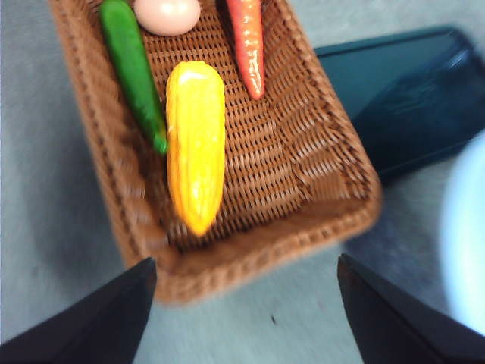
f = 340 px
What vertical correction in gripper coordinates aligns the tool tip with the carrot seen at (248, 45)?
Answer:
In the gripper's frame, the vertical correction needed to align with the carrot seen at (248, 45) is 77 mm up.
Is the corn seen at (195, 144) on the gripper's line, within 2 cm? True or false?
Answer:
false
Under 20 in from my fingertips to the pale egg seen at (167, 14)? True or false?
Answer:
true
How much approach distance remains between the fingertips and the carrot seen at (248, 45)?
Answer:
In the pointing direction, the distance still to close between the jaws and the carrot seen at (248, 45) is 236 mm.
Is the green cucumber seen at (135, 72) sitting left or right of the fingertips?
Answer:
For alignment with the green cucumber seen at (135, 72), the direction of travel is left.
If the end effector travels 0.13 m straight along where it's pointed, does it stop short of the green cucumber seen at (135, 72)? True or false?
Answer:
true
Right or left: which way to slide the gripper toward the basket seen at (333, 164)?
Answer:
To grasp the basket seen at (333, 164), the jaws have to slide right.
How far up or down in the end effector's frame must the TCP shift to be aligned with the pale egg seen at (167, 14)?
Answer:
The gripper's vertical error to the pale egg seen at (167, 14), expressed in its own frame, is 104 mm up.
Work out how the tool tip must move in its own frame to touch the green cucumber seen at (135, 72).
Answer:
The hand-frame displacement from the fingertips to the green cucumber seen at (135, 72) is 95 mm left, 56 mm up and 196 mm forward.
